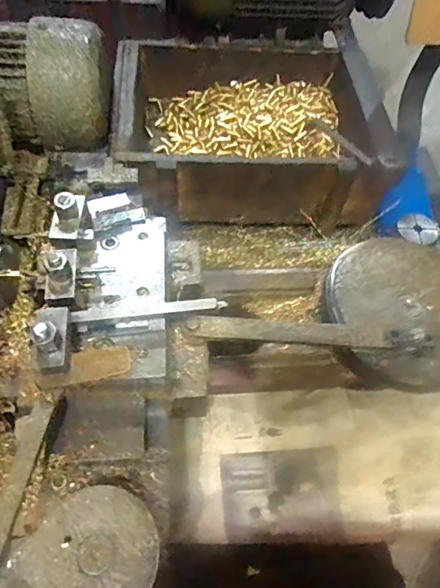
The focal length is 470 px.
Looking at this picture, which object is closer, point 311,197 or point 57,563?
point 57,563

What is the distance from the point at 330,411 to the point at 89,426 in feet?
0.934

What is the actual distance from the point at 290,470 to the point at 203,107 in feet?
2.055

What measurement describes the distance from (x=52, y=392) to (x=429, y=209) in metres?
0.658

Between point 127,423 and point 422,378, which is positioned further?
point 422,378

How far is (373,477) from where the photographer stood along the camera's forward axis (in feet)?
1.758

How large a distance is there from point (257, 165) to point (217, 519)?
46.1 centimetres

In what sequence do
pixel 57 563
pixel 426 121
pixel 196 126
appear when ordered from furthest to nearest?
pixel 426 121 → pixel 196 126 → pixel 57 563

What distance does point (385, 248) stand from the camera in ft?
1.872

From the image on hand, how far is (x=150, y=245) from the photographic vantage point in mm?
490

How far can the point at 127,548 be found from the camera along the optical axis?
0.364m

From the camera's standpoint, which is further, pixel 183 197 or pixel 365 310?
pixel 183 197

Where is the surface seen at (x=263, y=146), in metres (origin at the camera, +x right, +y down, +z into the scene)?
(0.071, -0.240, 0.762)

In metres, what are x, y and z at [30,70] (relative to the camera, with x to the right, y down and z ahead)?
(-0.239, -0.281, 0.590)

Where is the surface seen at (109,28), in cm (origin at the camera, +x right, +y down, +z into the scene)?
(-19.3, -46.1, 81.5)

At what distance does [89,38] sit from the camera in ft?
2.010

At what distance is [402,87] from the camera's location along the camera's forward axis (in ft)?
2.808

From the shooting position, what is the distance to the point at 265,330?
1.612 feet

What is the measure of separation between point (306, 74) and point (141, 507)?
0.776 m

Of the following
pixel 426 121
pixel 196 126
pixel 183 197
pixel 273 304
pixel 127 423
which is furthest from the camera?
pixel 426 121

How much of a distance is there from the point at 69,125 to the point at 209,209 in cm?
23.2

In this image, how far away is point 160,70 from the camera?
837mm

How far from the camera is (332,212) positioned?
0.714 meters
